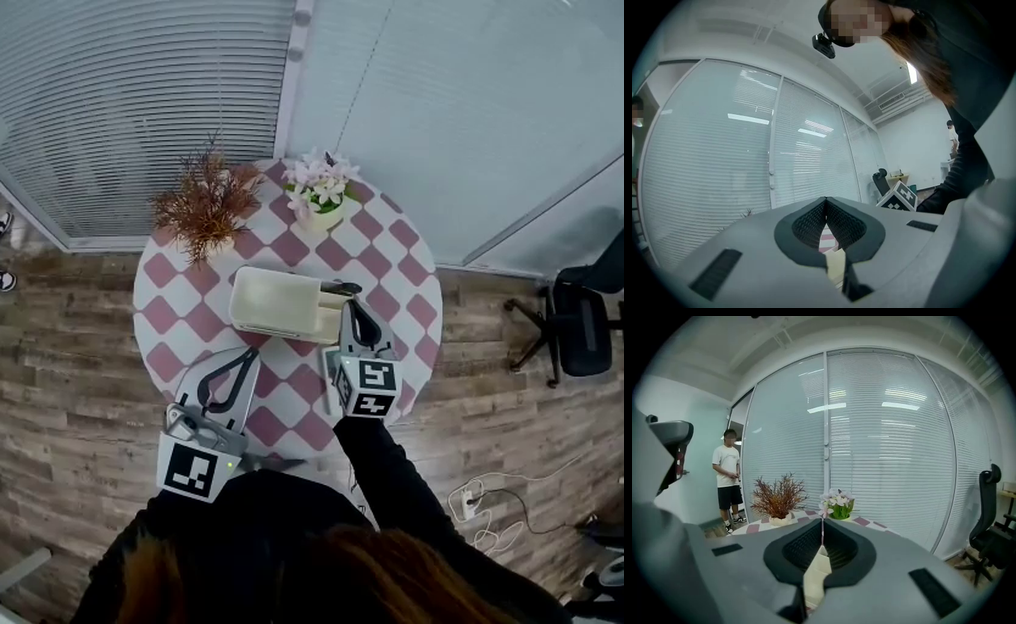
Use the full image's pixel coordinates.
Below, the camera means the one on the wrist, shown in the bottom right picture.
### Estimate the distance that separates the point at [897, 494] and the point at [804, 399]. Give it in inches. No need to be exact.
43 in

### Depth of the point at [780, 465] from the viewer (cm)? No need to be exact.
77 cm

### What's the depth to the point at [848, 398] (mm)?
591 mm

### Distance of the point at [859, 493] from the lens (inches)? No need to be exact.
23 in

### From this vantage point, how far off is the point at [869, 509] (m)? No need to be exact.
0.57 m

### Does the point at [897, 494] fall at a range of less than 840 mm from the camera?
yes

